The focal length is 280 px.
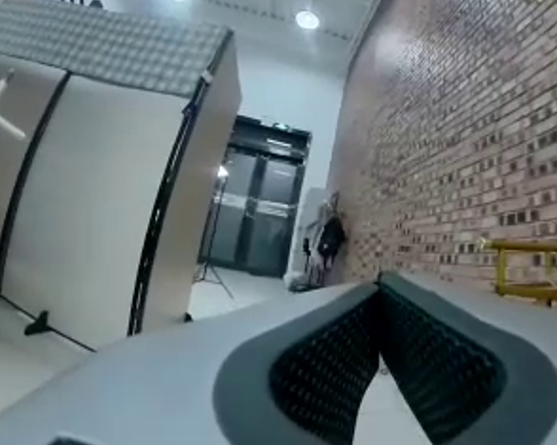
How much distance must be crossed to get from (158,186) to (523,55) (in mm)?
1876

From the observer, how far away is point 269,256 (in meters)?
5.996

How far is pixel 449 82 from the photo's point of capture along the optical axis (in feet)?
5.075

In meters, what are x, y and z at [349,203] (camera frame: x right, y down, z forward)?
(0.925, -0.232, 3.765)

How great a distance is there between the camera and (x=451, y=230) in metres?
1.420

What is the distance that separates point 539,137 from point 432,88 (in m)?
1.246

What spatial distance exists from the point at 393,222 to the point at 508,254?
4.476ft

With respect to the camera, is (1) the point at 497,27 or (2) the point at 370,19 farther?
(2) the point at 370,19

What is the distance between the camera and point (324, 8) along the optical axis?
5015mm

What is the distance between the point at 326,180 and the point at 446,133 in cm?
435.8

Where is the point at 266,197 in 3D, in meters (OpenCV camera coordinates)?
(-0.256, -0.493, 6.038)

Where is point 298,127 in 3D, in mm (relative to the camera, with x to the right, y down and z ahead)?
(363, -1998, 5955)

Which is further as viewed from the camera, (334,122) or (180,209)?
(334,122)

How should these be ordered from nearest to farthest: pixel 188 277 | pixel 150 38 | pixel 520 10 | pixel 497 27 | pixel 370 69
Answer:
pixel 520 10 → pixel 497 27 → pixel 150 38 → pixel 188 277 → pixel 370 69

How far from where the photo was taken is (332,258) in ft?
12.010

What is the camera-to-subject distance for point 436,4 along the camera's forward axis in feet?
5.912

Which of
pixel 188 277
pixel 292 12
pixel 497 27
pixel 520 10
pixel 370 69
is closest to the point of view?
pixel 520 10

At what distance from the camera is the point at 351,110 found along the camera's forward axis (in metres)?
4.784

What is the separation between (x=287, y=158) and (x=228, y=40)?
4.624 metres

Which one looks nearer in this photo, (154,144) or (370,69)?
(154,144)

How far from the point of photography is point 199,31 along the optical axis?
145.1 cm

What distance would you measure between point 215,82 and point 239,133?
4641mm

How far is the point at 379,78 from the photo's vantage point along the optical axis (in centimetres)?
331.0
